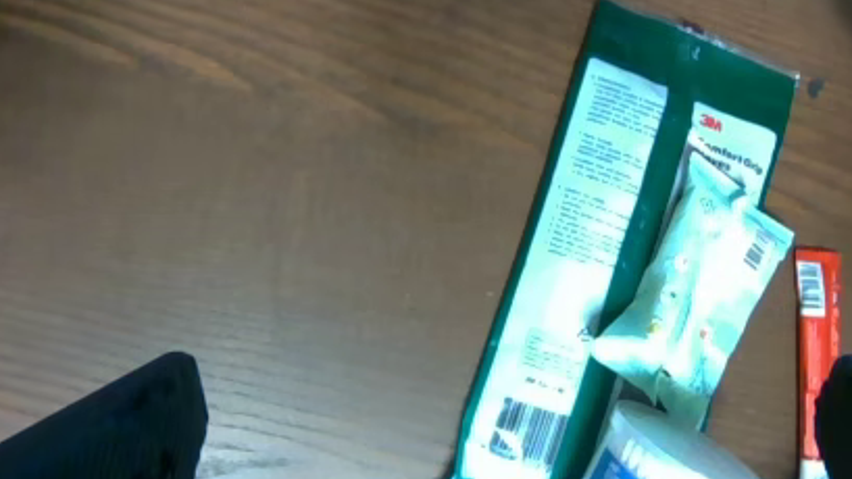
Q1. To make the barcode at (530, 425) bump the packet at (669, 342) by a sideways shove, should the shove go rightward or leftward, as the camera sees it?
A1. rightward

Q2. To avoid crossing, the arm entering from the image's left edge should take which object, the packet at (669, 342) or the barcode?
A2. the barcode

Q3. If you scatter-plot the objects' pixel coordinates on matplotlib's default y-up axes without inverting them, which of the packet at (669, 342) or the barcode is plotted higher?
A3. the barcode

